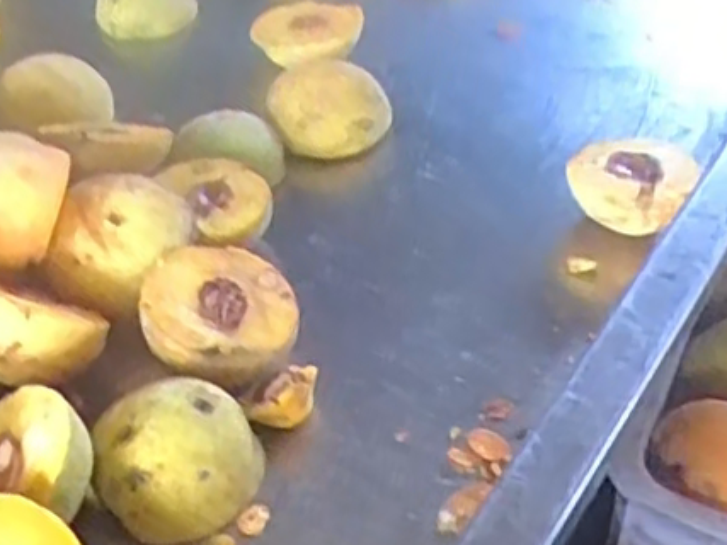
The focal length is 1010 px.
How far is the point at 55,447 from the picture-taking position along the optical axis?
14.48 inches

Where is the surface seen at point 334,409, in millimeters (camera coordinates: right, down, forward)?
(-13, 60, 442)

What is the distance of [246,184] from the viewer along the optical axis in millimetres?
512

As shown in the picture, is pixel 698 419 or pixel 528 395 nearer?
pixel 528 395

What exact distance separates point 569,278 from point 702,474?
14.6cm

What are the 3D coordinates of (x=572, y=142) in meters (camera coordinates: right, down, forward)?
(0.120, -0.075, 0.586)

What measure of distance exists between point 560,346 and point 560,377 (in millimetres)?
20

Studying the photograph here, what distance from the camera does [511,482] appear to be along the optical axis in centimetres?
34.5

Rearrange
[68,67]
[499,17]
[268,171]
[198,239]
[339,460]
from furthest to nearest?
[499,17]
[68,67]
[268,171]
[198,239]
[339,460]

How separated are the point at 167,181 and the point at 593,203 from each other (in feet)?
0.701

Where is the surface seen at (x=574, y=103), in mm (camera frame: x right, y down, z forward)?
(128, -103, 619)

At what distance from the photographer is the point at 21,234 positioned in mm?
432

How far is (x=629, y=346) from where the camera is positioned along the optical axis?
392mm

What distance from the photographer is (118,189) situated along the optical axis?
18.21 inches

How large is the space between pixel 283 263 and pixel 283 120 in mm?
93

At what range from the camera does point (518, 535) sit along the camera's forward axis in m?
0.330

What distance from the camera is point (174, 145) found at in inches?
21.61

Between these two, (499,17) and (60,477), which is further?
(499,17)

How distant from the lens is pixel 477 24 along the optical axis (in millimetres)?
688

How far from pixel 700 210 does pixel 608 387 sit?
117 mm

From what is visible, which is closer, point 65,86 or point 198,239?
point 198,239

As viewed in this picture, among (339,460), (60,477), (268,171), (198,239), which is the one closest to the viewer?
(60,477)

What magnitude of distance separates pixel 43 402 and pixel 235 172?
0.177 m
